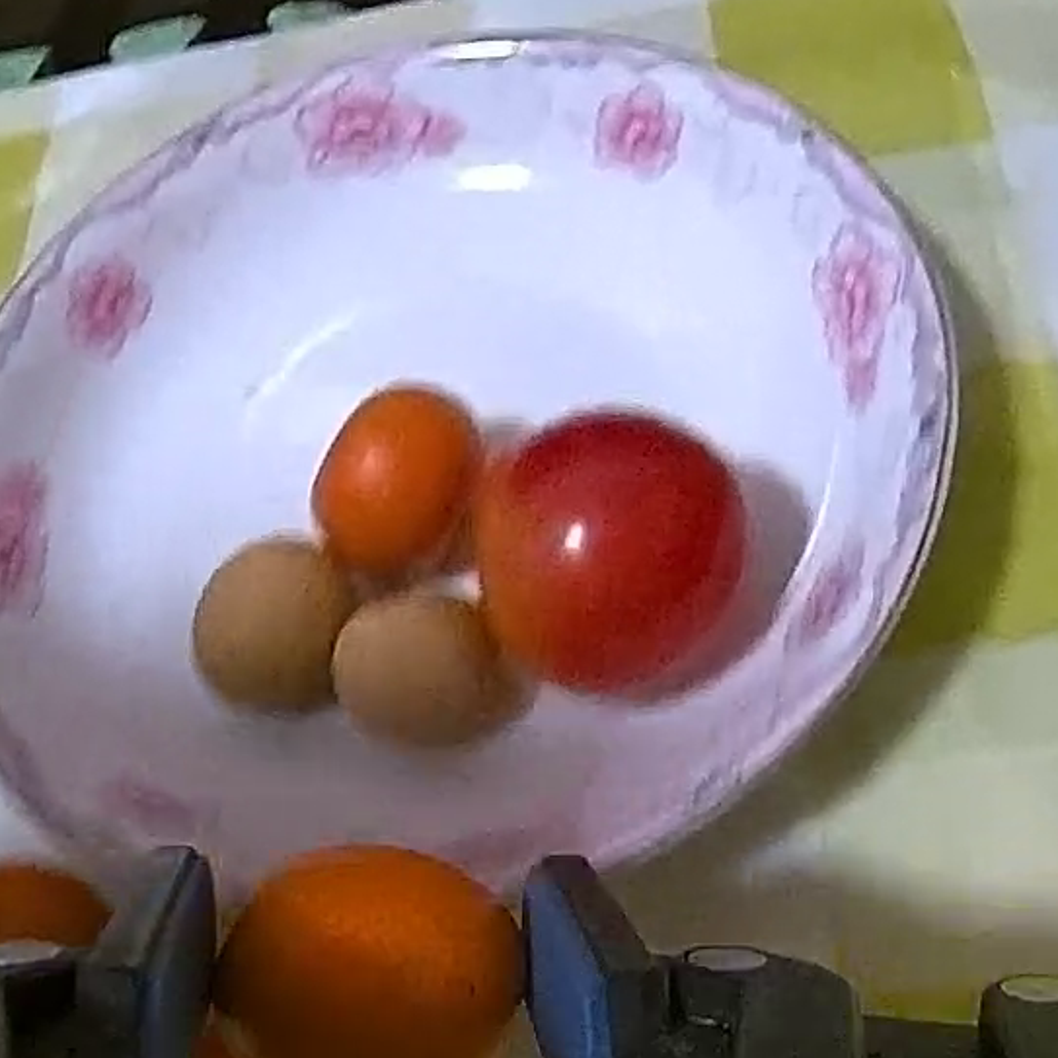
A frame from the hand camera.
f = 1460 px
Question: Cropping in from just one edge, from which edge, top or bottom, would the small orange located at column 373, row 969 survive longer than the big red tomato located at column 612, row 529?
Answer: top

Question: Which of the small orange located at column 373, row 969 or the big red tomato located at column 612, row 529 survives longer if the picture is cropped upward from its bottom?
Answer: the big red tomato

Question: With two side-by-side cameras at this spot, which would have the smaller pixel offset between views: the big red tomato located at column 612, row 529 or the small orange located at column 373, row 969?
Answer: the big red tomato

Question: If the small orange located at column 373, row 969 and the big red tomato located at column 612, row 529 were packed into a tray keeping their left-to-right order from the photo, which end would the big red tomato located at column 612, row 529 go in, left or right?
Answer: right

